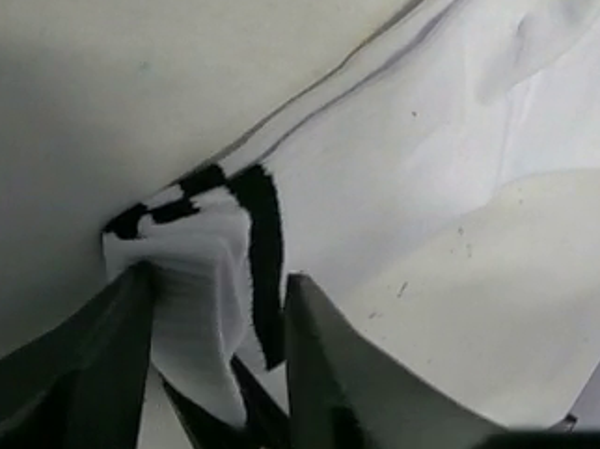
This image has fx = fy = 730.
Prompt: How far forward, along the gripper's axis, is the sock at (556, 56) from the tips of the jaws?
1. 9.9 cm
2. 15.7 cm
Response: 1.

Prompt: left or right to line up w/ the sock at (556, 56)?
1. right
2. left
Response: 1.

